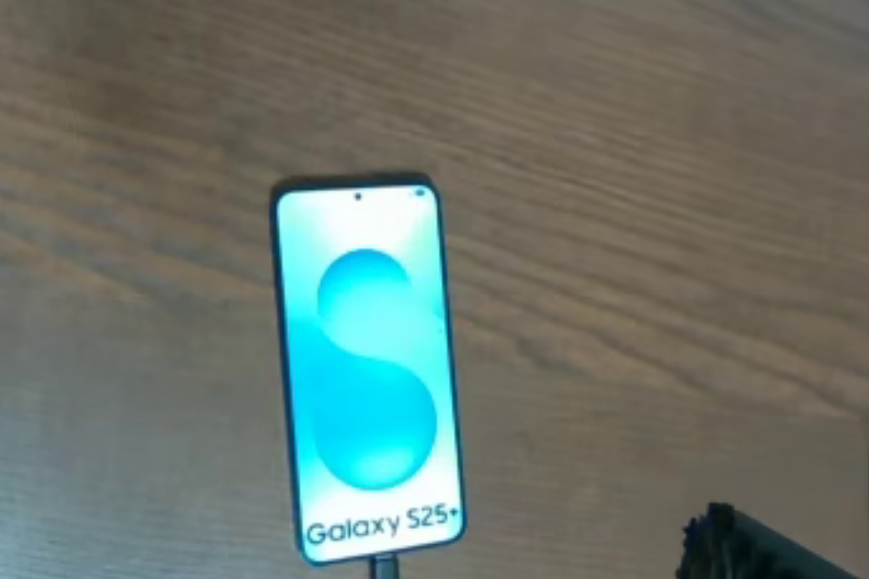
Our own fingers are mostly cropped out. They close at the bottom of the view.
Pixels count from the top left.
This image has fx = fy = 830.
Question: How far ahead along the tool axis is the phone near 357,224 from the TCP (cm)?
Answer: 25.6

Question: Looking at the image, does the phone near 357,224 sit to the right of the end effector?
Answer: Yes

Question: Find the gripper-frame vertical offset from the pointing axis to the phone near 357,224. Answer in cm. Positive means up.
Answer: -6.8

